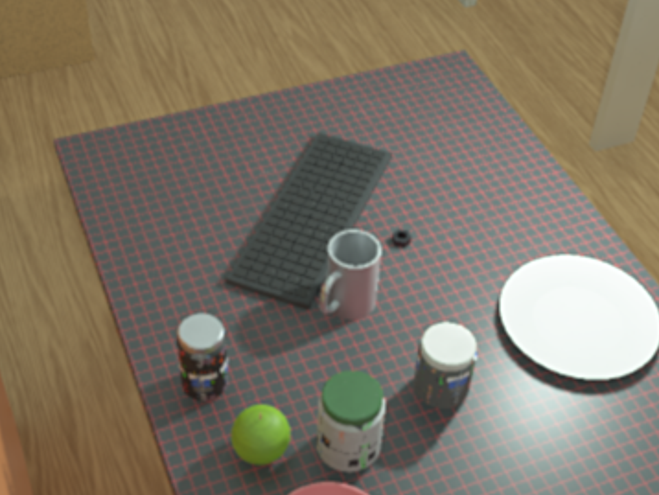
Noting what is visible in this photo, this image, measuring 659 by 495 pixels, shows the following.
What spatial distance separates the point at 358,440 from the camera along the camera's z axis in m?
1.254

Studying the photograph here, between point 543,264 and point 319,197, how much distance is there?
35.7cm

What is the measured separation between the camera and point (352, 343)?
145.1 cm

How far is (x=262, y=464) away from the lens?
129.7 cm

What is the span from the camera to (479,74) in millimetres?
1889

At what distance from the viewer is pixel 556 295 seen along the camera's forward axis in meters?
1.520

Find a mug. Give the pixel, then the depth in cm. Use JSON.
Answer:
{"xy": [346, 282], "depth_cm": 142.5}

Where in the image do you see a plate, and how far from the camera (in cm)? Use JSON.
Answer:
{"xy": [580, 317], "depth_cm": 149.2}

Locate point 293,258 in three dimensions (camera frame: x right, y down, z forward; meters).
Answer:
(-0.052, 0.016, 1.534)

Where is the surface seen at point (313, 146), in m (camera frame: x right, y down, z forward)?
(-0.025, -0.166, 1.714)

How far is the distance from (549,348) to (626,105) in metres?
1.524

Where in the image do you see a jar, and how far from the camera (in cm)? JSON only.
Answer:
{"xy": [444, 365], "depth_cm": 131.2}

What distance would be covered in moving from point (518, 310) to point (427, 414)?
22.3 centimetres

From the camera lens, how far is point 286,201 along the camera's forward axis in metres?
1.621

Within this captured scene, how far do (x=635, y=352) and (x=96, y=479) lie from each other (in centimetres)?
116.7

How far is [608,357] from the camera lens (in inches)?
56.62

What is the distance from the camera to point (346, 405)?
1242 millimetres
